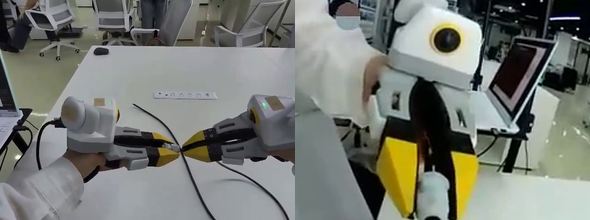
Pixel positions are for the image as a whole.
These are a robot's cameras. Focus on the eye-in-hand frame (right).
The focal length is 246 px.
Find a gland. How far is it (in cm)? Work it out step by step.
Pixel: (431, 194)
Opposite edges: (418, 196), (448, 196)
Apparent span = 448 − 418 = 30 px
Physical span ≈ 1.7 cm
Depth = focal length × physical span ÷ apparent span = 246 × 1.7 ÷ 30 = 13.9 cm
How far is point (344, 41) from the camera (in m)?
0.28
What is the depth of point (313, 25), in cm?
28.0
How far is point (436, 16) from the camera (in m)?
0.18
